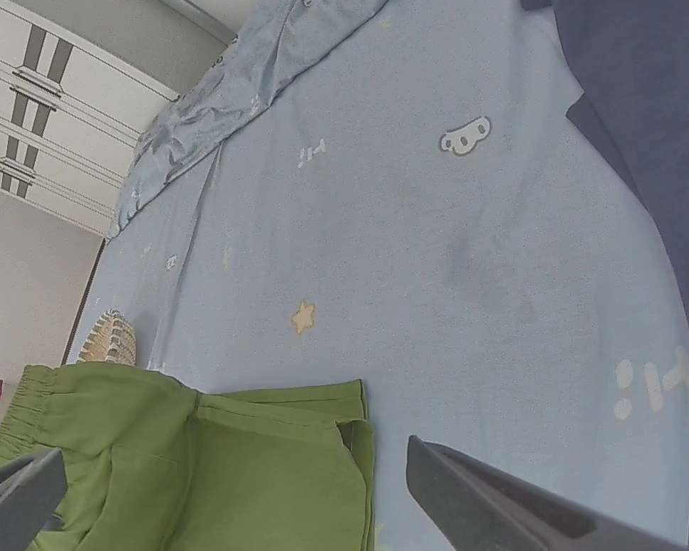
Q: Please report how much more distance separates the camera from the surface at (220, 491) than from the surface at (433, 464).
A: 8.7 inches
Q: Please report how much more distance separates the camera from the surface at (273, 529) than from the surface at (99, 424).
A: 2.1 inches
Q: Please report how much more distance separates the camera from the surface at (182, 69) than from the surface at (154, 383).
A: 40.9 inches
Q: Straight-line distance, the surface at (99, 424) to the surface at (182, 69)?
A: 60.5 inches
